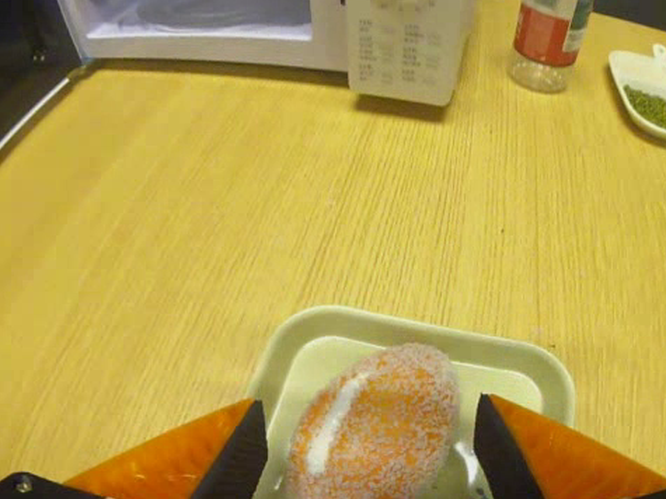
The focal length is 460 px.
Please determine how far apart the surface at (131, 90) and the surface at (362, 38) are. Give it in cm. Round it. About 26 cm
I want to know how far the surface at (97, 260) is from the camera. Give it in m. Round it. About 0.28 m
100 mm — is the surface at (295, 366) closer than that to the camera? No
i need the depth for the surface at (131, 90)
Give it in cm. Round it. About 40 cm
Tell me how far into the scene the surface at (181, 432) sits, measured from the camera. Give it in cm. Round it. About 12 cm
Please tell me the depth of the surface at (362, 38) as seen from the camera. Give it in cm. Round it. About 28 cm
